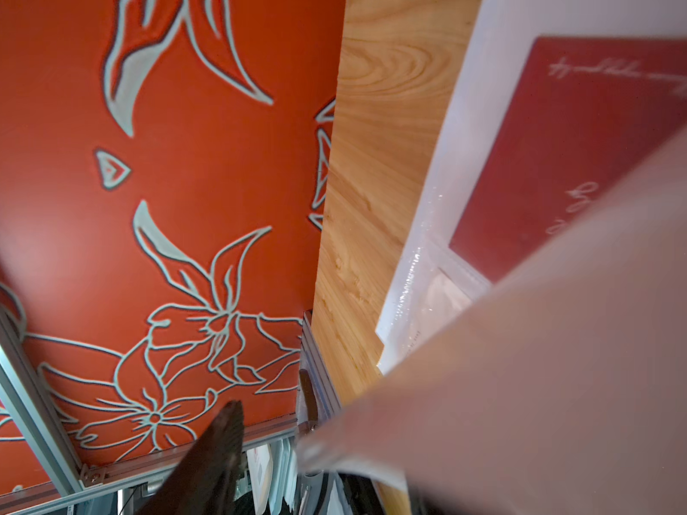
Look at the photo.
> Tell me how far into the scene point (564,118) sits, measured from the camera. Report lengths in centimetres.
The depth is 11.4 centimetres.
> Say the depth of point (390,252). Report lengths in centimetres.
About 25.6 centimetres.
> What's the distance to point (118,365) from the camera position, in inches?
Roughly 17.2 inches.
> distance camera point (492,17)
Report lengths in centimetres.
Somewhere near 14.5 centimetres.
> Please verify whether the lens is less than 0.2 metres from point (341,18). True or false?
False.
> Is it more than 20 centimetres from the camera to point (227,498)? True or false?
False.
